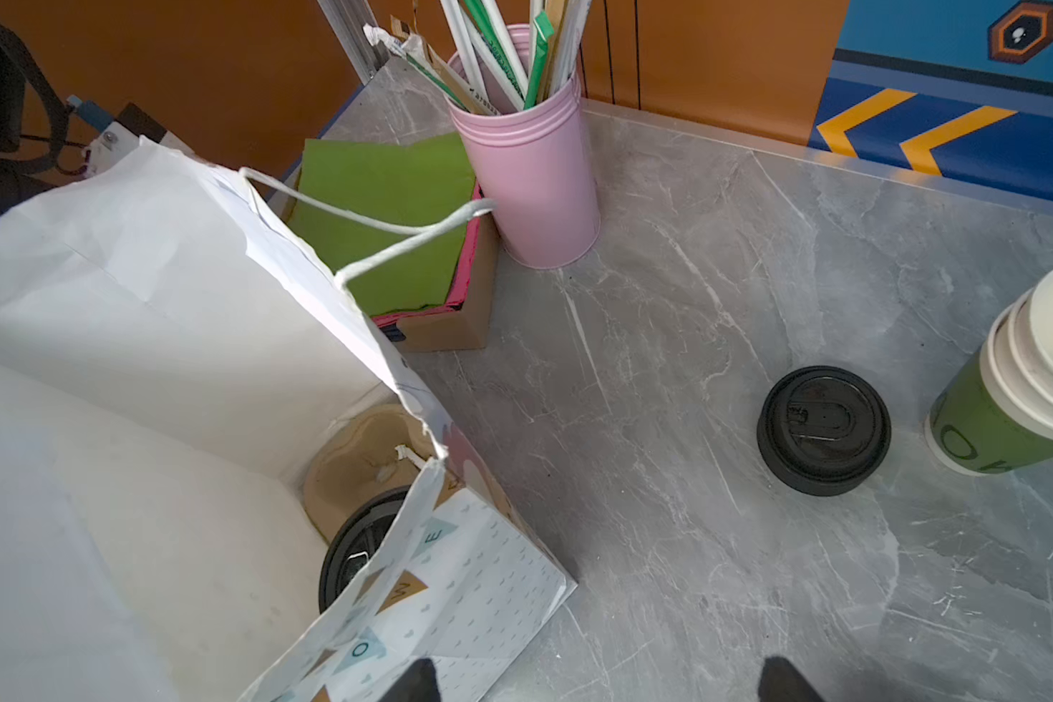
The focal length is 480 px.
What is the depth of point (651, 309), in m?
0.454
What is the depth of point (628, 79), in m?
0.569
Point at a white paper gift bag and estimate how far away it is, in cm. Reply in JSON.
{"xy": [153, 356], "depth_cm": 25.3}
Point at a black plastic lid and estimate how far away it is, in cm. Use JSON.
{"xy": [826, 422], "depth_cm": 34.7}
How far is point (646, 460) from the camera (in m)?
0.398
